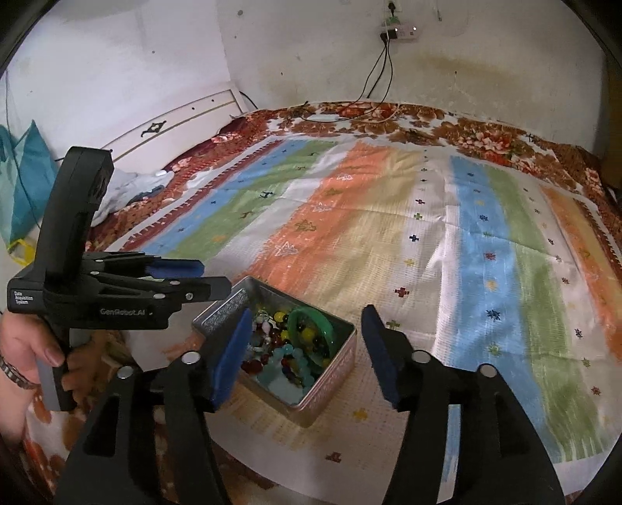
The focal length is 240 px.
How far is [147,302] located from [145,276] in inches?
3.89

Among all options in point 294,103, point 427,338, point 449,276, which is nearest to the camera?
point 427,338

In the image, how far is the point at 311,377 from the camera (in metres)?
0.216

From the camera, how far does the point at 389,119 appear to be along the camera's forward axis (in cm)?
86.0

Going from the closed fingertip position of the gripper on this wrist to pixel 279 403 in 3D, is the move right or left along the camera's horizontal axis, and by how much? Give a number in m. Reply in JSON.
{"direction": "left", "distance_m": 0.025}

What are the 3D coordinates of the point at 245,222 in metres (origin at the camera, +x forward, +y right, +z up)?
(0.466, -0.129, 0.064)

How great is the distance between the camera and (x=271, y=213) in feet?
1.580

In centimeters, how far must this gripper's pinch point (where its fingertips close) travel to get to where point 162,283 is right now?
9.7

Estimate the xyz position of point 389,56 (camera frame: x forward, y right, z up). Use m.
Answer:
(0.753, 0.355, 0.888)

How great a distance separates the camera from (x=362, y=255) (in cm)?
36.3

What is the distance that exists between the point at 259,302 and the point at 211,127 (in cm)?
116.7

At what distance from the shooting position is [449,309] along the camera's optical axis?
0.870ft

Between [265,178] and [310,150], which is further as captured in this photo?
[310,150]

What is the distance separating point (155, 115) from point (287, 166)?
78.1cm

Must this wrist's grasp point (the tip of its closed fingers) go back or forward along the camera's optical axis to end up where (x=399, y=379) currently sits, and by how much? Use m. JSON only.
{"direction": "back", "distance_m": 0.061}

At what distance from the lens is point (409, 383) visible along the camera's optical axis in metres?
0.066

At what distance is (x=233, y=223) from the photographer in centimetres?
46.9

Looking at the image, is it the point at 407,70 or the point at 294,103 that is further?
the point at 294,103

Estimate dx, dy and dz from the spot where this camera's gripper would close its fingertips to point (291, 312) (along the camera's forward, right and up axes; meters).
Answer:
(0.107, -0.020, -0.022)

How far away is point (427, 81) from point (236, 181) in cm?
93.2

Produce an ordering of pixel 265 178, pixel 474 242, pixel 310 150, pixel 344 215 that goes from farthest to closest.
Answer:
pixel 310 150 → pixel 265 178 → pixel 344 215 → pixel 474 242

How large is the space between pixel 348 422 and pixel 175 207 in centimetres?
64.6

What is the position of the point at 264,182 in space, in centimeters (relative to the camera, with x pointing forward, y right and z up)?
(59.8, -11.9, 18.9)

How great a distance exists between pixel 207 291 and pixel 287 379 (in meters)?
0.138

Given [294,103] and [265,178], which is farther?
[294,103]

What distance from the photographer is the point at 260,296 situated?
278 millimetres

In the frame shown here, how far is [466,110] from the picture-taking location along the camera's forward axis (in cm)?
75.8
